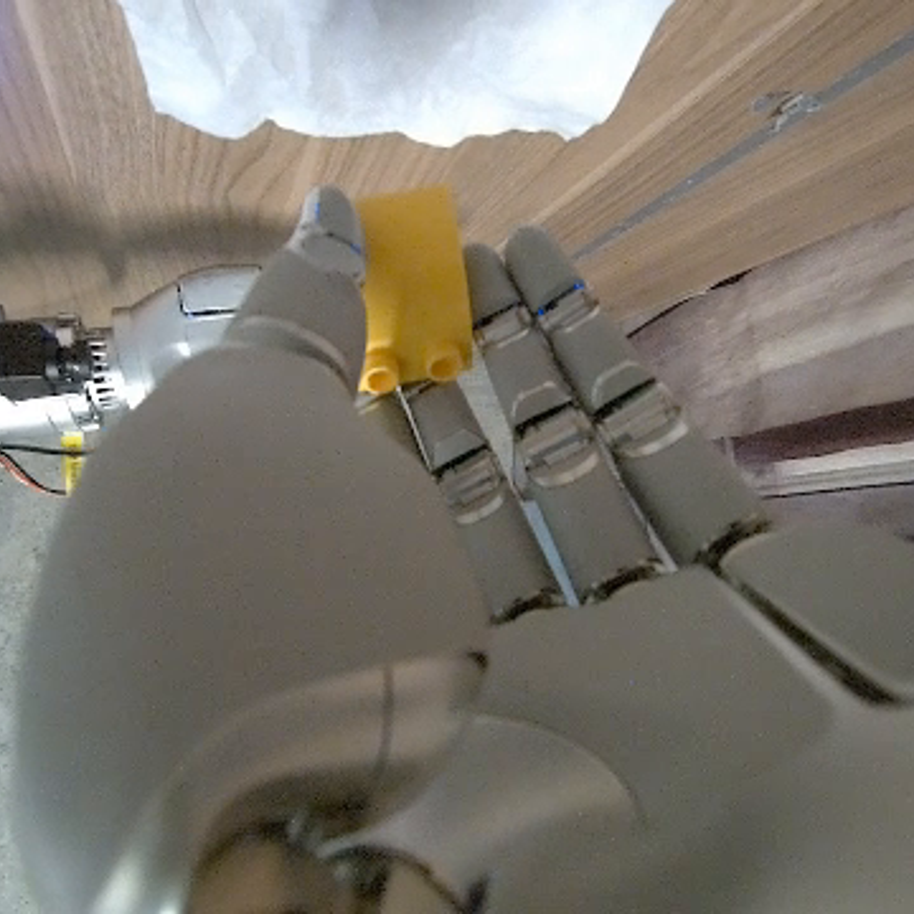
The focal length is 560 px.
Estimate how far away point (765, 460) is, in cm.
63.2
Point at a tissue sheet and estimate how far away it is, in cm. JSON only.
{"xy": [399, 62], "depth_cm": 22.6}
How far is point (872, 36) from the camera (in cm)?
25.6
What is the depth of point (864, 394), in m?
0.533
